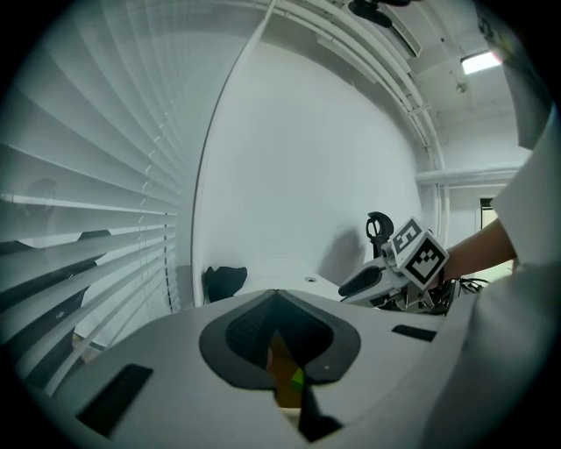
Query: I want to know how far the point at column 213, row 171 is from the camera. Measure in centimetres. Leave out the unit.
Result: 56.9
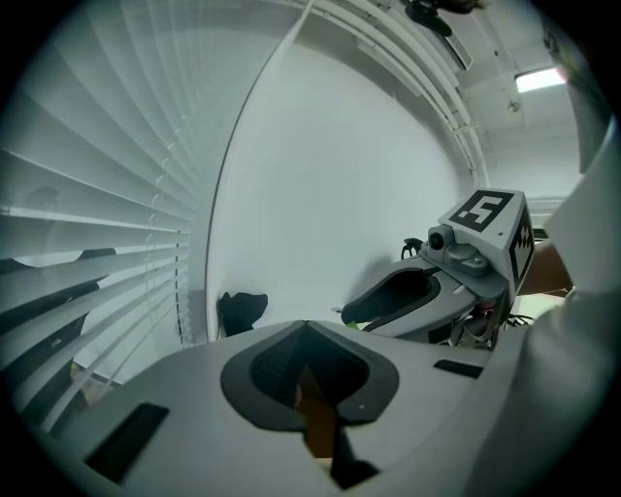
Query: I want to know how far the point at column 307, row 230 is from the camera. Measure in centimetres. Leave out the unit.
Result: 69.4
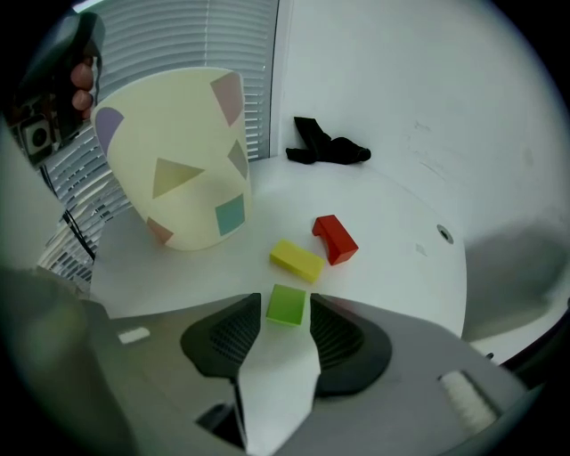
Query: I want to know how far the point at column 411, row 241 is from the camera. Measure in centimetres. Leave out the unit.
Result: 20.0
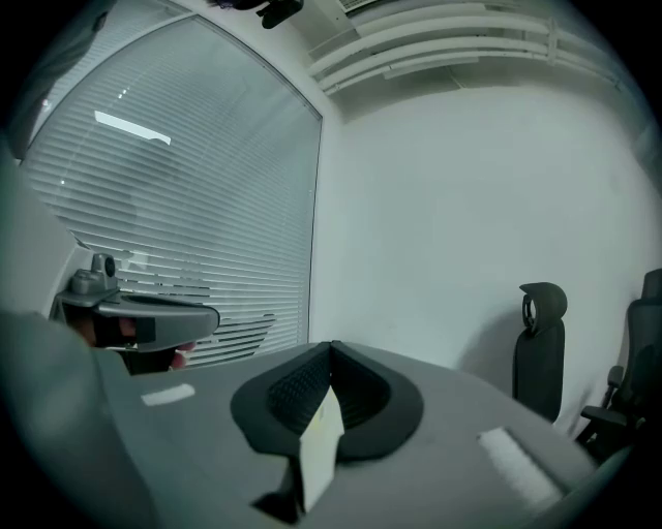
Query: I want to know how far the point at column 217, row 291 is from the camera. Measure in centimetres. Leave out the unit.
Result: 40.5
